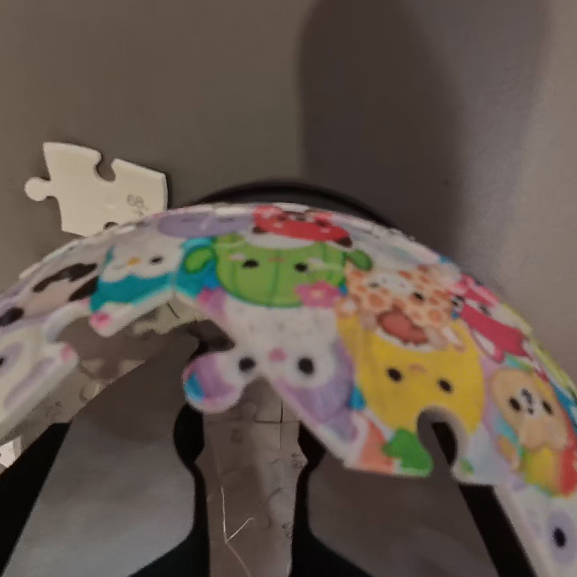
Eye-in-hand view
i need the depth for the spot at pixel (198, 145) 12.2 cm.
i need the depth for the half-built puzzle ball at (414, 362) 4.9 cm.
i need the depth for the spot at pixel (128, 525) 6.6 cm.
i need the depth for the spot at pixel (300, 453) 15.1 cm.
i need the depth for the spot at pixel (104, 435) 8.5 cm.
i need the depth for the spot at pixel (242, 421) 14.6 cm.
